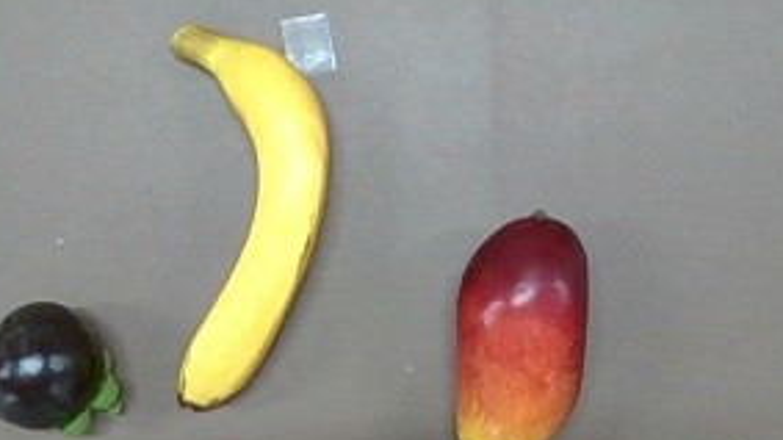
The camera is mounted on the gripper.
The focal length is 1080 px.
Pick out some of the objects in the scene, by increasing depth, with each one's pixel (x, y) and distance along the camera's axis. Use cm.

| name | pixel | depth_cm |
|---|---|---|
| yellow banana | [280, 112] | 51.5 |
| clear tape piece | [308, 42] | 54.3 |

